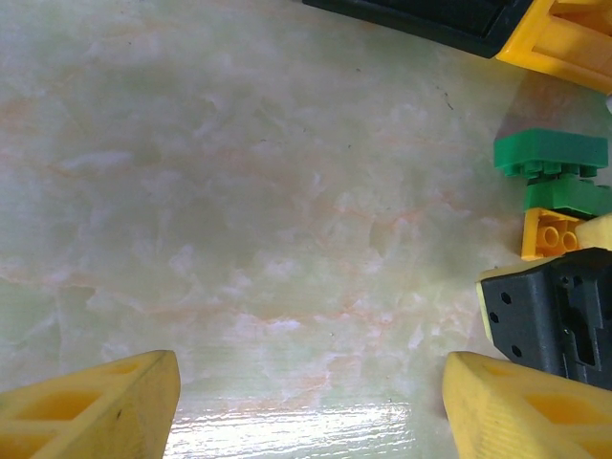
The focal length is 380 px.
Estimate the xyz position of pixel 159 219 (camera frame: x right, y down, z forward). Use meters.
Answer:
(-0.073, -0.005, 0.186)

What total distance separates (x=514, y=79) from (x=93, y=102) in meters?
0.267

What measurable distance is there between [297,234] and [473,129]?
0.465ft

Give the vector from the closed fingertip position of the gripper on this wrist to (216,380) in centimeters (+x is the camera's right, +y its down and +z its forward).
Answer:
(-4.6, 4.7, 9.5)

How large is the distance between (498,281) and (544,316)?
2.4 centimetres

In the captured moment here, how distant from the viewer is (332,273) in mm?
212

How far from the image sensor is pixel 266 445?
0.196 m

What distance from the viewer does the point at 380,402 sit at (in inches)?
8.54

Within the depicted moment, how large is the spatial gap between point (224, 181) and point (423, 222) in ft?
0.403

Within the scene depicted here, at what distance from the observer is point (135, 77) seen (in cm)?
18.6

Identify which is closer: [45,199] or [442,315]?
[45,199]

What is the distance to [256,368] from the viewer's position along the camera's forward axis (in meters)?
0.197

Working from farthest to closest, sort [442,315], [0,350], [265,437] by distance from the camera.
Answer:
[442,315], [265,437], [0,350]

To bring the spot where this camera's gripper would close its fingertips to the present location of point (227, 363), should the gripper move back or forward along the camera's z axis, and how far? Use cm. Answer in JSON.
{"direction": "forward", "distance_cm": 9.7}

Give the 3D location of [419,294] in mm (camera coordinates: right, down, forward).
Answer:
(69, 40, 229)

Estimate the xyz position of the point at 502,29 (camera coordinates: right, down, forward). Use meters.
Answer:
(0.110, -0.112, 0.208)

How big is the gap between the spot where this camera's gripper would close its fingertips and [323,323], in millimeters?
117

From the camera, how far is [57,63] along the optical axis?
0.176m

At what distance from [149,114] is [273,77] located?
0.226 ft

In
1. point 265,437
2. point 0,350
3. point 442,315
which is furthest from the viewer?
point 442,315

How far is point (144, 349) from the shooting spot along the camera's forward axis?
0.181m

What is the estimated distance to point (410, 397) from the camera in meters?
0.223

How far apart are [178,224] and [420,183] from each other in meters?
0.145

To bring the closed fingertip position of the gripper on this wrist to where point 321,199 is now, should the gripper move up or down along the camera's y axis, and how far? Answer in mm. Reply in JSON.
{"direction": "up", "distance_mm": 47}

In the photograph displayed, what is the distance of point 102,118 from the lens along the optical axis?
181 millimetres

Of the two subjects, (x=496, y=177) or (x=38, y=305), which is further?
(x=496, y=177)

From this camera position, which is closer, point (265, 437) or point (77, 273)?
point (77, 273)
